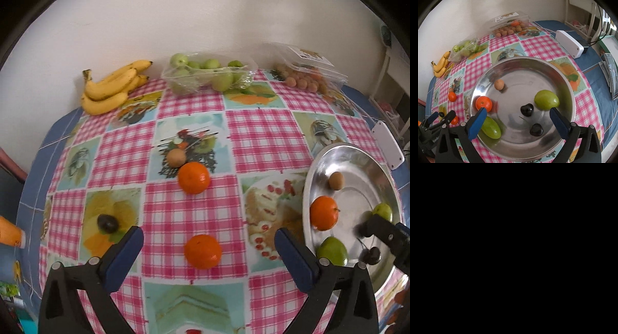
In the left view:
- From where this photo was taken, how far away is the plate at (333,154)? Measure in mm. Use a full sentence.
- The distance from the camera to the plate at (333,154) is 170 millimetres.
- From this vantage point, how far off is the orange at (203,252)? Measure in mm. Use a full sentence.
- The orange at (203,252) has a depth from the camera of 136 millimetres.
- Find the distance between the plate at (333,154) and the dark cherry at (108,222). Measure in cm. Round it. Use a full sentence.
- Measured in 3D, the distance from the plate at (333,154) to the dark cherry at (108,222) is 32 centimetres.
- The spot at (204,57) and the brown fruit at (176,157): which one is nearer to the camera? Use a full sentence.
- Of the brown fruit at (176,157) and the spot at (204,57), the one nearer the lens is the brown fruit at (176,157).
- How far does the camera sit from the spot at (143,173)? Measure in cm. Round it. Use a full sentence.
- In this image, the depth of the spot at (143,173) is roughly 22 centimetres.
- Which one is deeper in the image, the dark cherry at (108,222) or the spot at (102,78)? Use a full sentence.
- Seen from the camera, of the spot at (102,78) and the dark cherry at (108,222) the further one is the spot at (102,78).
